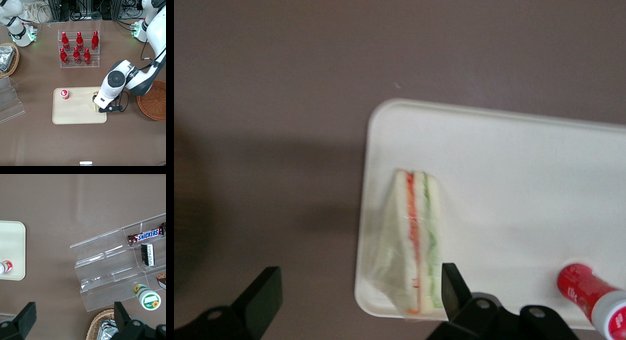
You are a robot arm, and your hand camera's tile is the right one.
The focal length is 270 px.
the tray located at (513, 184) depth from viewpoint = 34.0 cm
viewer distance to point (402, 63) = 31.2 cm
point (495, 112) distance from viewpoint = 32.6 cm
